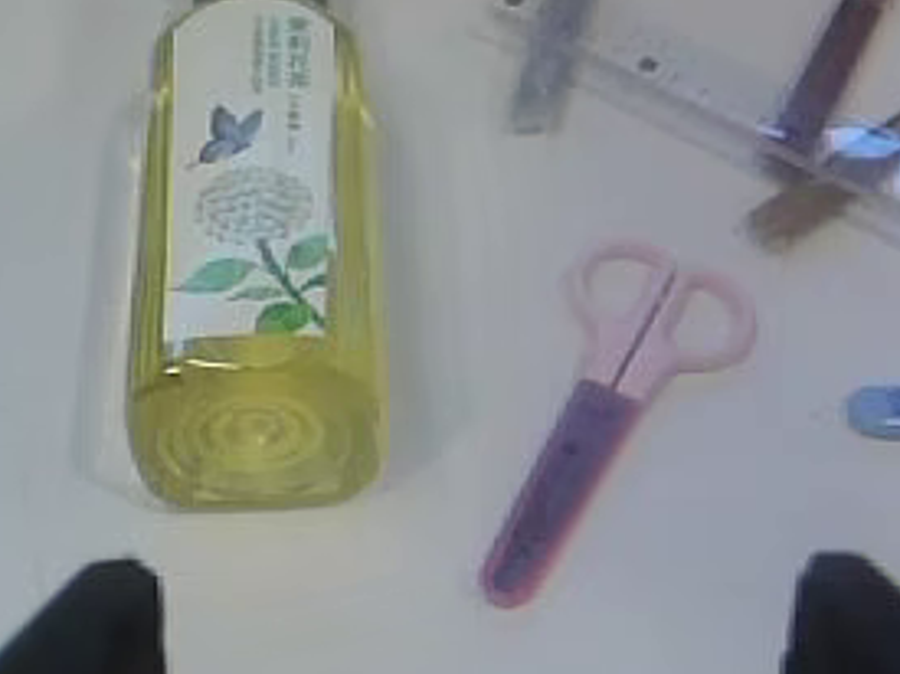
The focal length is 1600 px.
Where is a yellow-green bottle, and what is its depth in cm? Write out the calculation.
Location: (256, 328)
Opposite edges: (145, 194), (371, 194)
Size in pixels = 371 - 145 = 226 px
Real size ≈ 5.7 cm
Distance from the camera = focal length * real size / size in pixels = 1600 * 5.7 / 226 = 40.4 cm
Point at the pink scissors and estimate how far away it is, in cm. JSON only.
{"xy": [633, 348], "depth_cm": 44.6}
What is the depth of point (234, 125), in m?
0.41
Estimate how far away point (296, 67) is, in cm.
42.5
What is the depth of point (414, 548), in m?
0.40
